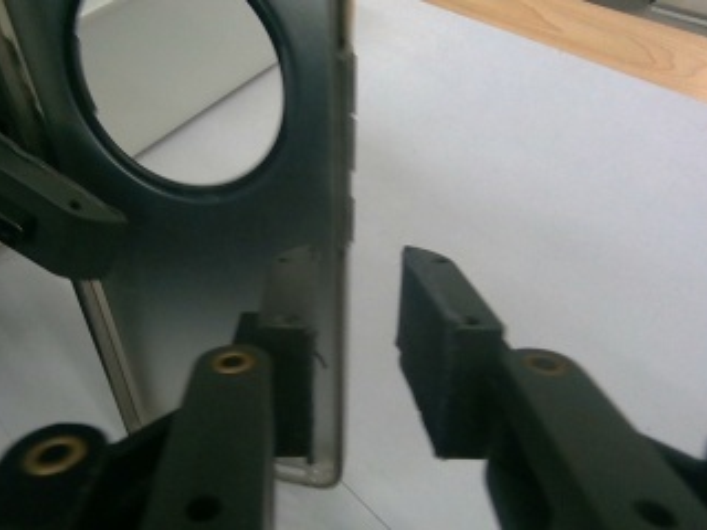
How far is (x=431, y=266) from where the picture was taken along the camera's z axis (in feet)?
0.32

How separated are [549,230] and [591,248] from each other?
0.02 metres

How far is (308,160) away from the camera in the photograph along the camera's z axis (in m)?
0.12

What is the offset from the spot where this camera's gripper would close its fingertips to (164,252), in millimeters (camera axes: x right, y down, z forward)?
(-54, -10, 21)

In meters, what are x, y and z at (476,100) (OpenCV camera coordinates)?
(0.077, -0.105, 0.313)

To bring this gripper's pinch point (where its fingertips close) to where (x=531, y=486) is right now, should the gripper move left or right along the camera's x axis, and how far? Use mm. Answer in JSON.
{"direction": "right", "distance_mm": 23}

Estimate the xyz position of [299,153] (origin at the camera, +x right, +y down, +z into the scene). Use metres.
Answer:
(-0.013, -0.027, 0.116)

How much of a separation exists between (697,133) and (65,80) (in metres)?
0.32

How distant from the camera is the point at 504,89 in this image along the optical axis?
1.041 feet

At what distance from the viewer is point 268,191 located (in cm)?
12.1

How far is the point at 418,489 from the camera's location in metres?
0.19

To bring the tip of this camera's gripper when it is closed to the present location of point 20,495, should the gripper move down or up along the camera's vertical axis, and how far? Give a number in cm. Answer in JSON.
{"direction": "down", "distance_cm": 1.9}

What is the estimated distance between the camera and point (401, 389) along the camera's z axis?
214 mm

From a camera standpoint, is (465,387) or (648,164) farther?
(648,164)

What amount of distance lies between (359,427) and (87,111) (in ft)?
0.52

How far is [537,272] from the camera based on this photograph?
24.3 centimetres

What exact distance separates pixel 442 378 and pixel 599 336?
0.17 meters

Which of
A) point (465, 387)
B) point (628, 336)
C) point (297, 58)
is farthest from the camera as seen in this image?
point (628, 336)

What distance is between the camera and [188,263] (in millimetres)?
135

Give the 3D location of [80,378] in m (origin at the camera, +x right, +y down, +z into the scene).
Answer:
(-0.133, 0.055, 0.223)

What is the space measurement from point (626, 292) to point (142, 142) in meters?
0.28

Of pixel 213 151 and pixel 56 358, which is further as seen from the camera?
pixel 213 151

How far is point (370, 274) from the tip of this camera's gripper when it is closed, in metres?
0.13

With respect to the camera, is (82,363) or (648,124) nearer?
(82,363)

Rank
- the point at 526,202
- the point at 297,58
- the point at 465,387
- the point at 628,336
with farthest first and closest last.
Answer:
the point at 526,202
the point at 628,336
the point at 297,58
the point at 465,387

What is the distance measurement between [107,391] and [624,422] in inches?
8.71

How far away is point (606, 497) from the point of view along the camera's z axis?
0.05 m
